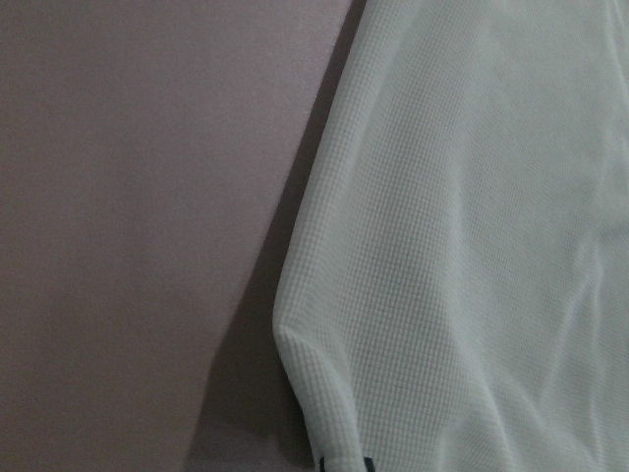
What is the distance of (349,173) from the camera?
19.0 centimetres

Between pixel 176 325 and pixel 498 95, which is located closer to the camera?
pixel 176 325

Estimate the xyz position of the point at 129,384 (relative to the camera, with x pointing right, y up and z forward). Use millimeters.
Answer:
(-58, -46, 143)

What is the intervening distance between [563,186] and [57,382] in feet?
0.911

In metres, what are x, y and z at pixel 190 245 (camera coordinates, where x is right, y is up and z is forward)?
(-0.043, -0.002, 0.157)

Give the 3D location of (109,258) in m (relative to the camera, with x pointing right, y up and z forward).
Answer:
(-0.064, -0.006, 0.143)

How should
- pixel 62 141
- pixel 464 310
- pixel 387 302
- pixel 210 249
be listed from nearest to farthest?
pixel 62 141, pixel 210 249, pixel 387 302, pixel 464 310

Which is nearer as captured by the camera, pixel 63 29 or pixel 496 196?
pixel 63 29

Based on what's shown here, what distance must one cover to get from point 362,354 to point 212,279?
6.9cm

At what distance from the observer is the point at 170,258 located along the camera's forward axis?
0.501 ft

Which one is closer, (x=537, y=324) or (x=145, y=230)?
(x=145, y=230)

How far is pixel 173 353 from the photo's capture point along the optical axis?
0.496ft

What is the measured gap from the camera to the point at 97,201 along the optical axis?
0.467ft

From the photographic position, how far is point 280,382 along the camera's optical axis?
0.559 feet

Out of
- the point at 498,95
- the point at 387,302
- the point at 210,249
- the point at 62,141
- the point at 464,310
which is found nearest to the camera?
the point at 62,141

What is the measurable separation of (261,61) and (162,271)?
0.290ft

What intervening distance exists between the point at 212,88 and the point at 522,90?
0.608 feet

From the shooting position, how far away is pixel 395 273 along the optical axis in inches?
7.77

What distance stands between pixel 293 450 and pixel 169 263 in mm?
84

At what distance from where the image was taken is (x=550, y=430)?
254 mm

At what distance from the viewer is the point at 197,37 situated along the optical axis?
16.3cm

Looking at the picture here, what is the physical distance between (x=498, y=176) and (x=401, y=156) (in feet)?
0.224

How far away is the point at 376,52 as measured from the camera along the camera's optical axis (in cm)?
19.9
